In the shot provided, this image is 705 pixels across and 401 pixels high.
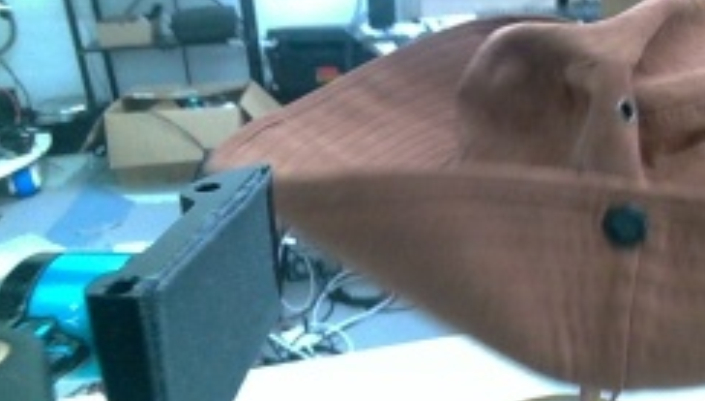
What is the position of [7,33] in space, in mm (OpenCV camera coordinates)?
(-1471, -727, 2940)

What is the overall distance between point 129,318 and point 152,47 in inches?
118.81

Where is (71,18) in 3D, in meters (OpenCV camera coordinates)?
(-1.142, -0.753, 2.764)

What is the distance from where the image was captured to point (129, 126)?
8.129ft

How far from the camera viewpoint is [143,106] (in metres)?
2.613

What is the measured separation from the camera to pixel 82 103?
3.041 metres

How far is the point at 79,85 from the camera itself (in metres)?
3.055

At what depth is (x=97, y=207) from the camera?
8.042 feet

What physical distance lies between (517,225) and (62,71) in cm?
320.1

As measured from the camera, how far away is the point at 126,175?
255.6cm

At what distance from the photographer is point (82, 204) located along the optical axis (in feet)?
8.135

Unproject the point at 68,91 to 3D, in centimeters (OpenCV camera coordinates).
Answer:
(-126.8, -49.9, 305.9)

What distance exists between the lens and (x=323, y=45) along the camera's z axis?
2.709 m

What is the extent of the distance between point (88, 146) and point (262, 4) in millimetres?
991

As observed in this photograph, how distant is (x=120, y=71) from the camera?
10.161ft
